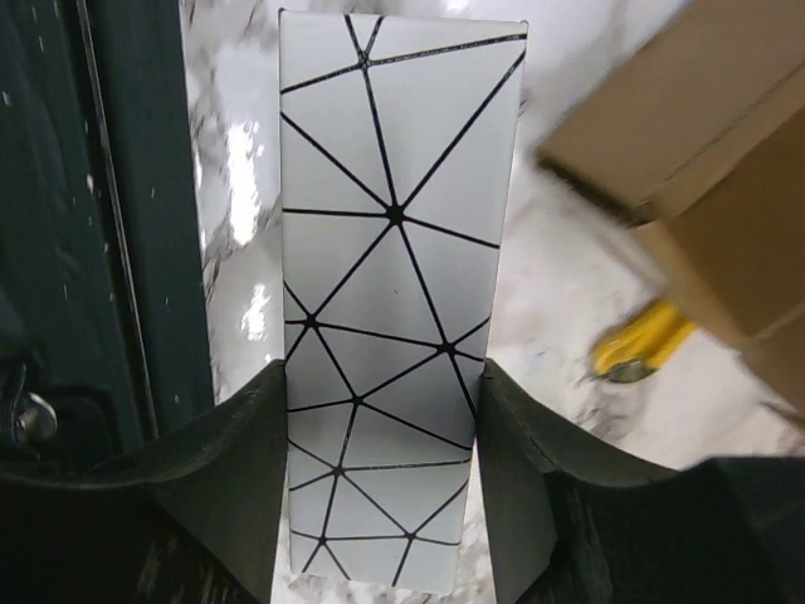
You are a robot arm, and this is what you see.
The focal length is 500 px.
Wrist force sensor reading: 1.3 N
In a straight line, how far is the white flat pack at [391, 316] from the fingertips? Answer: 3.0 cm
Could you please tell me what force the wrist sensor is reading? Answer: The wrist force sensor is reading 1.3 N.
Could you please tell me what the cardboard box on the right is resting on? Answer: The cardboard box is resting on a marbled surface.
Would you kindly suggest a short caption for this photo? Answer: Gripper holding a geometric-patterned rectangular object
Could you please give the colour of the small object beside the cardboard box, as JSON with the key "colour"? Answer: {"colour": "yellow"}
